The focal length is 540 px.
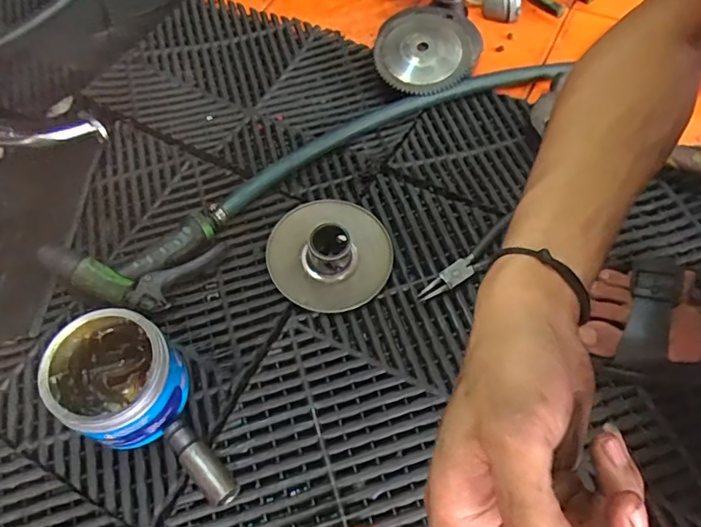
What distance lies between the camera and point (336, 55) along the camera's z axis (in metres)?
0.709

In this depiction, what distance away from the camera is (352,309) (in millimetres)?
524

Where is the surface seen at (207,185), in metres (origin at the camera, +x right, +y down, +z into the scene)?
(-0.164, -0.089, 0.607)

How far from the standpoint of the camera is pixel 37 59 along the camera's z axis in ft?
2.380

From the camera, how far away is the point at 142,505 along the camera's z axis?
445 millimetres

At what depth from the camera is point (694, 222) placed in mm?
573

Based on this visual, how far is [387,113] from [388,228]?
156 mm

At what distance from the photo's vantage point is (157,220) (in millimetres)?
585

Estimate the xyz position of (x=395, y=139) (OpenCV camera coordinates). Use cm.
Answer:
(5.3, -14.8, 63.9)

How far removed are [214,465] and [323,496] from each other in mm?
94

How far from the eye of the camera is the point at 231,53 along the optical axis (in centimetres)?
71.9

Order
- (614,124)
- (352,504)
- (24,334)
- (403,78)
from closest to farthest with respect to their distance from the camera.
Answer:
1. (614,124)
2. (352,504)
3. (24,334)
4. (403,78)

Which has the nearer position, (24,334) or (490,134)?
(24,334)

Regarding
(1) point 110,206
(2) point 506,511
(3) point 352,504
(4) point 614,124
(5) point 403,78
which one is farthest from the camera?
(5) point 403,78

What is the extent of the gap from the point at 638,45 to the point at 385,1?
0.499 meters

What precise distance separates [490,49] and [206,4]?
0.410 m

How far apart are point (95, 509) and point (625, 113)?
489 mm

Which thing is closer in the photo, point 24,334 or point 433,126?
point 24,334

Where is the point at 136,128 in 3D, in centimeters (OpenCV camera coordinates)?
(-26.1, -16.4, 64.1)

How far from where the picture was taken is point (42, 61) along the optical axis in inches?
28.64

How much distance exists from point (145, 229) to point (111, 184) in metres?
0.074

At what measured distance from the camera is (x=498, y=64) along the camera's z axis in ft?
2.231

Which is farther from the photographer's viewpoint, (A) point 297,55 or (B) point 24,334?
(A) point 297,55
